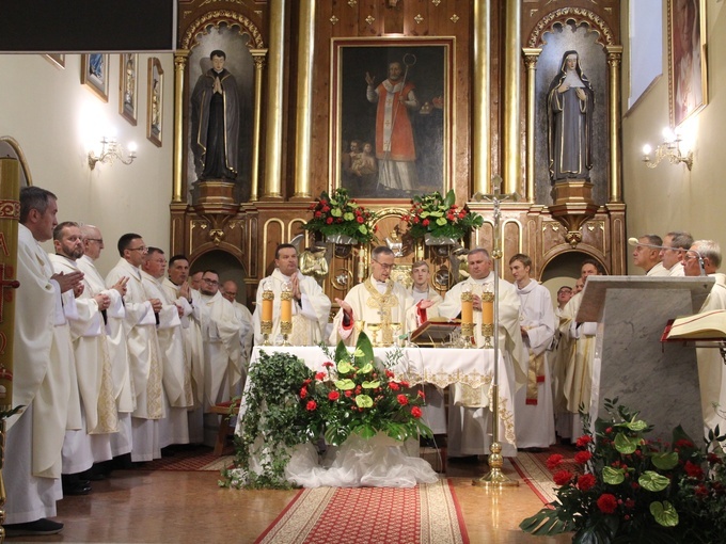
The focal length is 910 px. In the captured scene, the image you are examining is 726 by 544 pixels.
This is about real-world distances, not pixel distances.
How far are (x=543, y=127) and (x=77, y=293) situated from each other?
853cm

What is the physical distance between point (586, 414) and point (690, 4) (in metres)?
5.91

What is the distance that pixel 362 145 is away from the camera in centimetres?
1299

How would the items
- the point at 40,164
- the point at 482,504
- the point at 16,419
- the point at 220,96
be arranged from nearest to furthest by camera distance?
the point at 16,419 → the point at 482,504 → the point at 40,164 → the point at 220,96

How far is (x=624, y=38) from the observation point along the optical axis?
42.1 ft

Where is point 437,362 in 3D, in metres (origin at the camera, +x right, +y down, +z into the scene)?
(0.60, 0.73, 7.37)

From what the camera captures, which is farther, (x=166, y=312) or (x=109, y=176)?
(x=109, y=176)

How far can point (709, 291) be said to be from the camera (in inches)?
196

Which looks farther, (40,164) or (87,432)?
(40,164)

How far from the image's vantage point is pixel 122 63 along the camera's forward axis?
11.1m

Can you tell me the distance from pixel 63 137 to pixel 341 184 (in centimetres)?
464

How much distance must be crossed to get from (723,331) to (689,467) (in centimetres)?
70

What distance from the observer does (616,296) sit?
4.89 metres

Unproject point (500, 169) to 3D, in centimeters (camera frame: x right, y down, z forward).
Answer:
(192, -144, 1275)

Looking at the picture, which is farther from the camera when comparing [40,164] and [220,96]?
[220,96]

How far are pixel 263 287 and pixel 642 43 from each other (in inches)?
247

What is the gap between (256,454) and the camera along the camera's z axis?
7.16 meters

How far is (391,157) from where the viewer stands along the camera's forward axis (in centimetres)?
1294

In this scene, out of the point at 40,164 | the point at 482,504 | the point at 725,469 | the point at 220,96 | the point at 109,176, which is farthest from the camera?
the point at 220,96

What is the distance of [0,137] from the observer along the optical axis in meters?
7.66

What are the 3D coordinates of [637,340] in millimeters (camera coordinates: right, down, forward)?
(1474, 369, 4886)

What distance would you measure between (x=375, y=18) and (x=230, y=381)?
5.82m

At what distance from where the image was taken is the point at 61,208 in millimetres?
8993
